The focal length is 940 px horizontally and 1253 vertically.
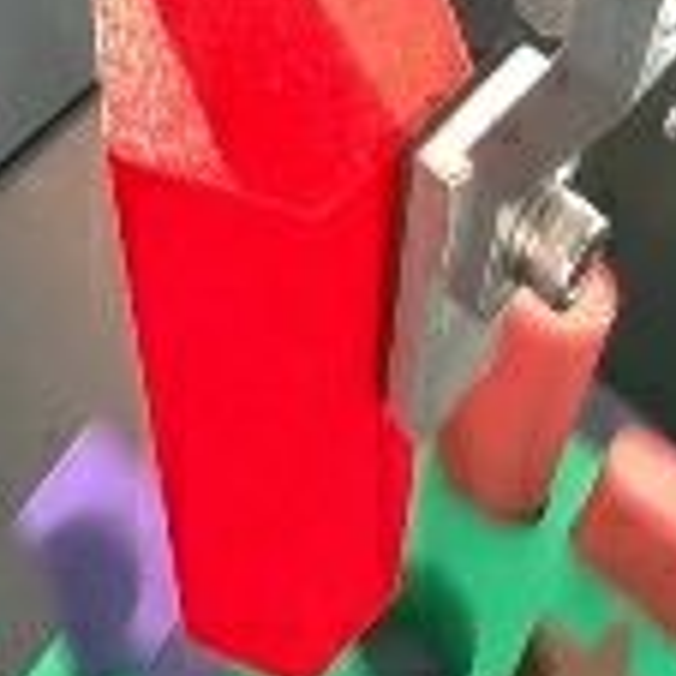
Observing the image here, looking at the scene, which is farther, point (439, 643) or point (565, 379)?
point (439, 643)

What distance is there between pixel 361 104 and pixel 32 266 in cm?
45.6

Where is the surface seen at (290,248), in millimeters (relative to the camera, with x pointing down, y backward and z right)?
(-8, -110, -6)

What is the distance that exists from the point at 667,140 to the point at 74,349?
0.312 metres

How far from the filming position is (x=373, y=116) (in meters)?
0.113

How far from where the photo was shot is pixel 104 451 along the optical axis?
307 millimetres

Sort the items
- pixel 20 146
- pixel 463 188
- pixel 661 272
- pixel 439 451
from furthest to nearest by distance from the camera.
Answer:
pixel 20 146, pixel 661 272, pixel 439 451, pixel 463 188

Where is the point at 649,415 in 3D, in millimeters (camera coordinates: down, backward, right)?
(32, -514, 166)

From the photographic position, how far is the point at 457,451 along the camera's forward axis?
1.353ft

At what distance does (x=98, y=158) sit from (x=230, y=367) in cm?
47.7

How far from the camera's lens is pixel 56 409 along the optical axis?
489 mm

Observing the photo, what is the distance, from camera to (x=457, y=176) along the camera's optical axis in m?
0.103

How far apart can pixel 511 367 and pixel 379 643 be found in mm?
128

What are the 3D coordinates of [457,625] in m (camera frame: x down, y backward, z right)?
(0.097, -0.418, 0.053)

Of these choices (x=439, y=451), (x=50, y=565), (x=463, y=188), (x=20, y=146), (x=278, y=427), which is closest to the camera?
(x=463, y=188)

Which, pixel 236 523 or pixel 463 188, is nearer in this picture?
pixel 463 188

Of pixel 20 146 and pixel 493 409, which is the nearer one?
pixel 493 409

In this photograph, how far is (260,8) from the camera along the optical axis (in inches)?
4.91

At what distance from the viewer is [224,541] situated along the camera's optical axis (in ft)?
0.503

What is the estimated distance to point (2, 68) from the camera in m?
0.569

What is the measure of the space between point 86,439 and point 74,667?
90 mm

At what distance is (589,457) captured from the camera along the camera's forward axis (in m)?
0.439

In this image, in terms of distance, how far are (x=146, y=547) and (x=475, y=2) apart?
298mm
